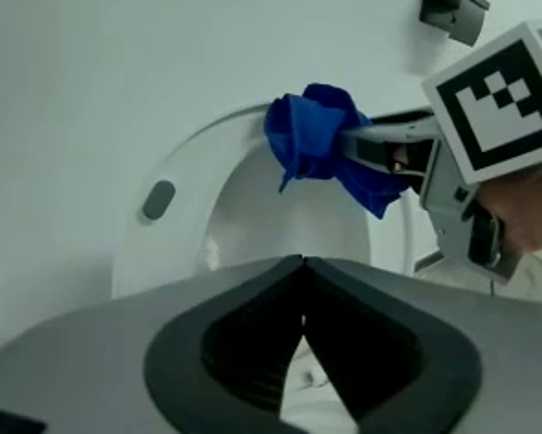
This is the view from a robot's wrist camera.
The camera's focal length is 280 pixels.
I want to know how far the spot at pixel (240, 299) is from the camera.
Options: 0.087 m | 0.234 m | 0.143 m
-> 0.087 m
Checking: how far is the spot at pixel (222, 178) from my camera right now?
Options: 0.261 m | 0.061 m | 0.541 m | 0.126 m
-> 0.261 m
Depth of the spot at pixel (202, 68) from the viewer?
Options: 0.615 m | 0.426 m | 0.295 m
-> 0.426 m
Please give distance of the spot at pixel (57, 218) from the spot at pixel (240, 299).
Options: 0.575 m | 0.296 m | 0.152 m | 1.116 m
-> 0.575 m
